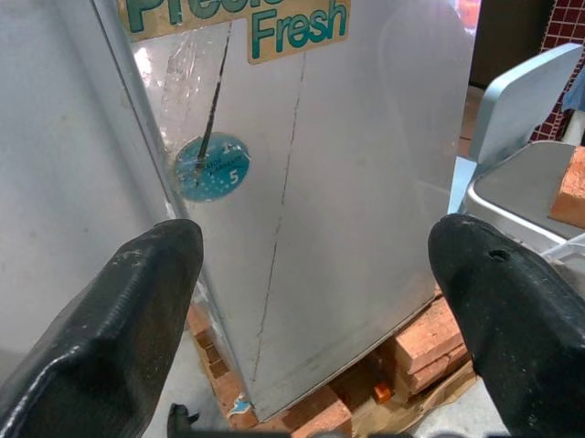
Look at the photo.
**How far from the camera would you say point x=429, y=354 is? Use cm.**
roughly 73 cm

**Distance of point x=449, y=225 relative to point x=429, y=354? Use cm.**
roughly 72 cm

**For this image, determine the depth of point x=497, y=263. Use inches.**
roughly 3 in

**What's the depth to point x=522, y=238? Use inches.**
roughly 28 in

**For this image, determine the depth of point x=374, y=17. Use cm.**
roughly 37 cm

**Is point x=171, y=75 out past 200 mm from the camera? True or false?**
true

